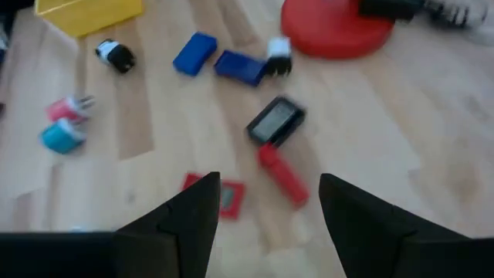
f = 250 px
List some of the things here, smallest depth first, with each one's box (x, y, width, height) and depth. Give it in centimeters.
- red cylindrical object: [258, 144, 52, 64], 22.2 cm
- red plate: [182, 173, 63, 46], 23.7 cm
- black digital timer: [246, 97, 60, 50], 27.6 cm
- black and white plug: [266, 37, 27, 39], 30.0 cm
- red cylindrical object: [46, 97, 47, 25], 30.8 cm
- red plate: [281, 0, 113, 59], 31.1 cm
- blue block: [215, 50, 51, 36], 31.4 cm
- black and white plug: [95, 39, 41, 34], 33.9 cm
- blue block: [173, 32, 44, 44], 34.2 cm

